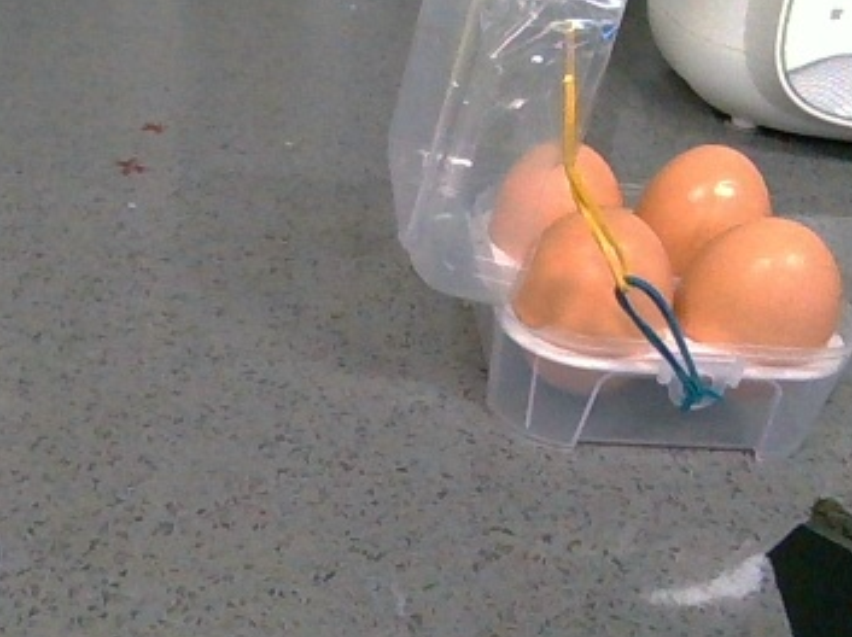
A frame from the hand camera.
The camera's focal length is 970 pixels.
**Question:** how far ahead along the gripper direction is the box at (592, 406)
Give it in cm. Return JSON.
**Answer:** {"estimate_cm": 13.9}

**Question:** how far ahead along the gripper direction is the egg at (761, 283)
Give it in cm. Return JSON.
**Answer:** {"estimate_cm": 14.4}

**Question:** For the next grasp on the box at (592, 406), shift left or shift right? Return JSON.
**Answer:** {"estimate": "right"}

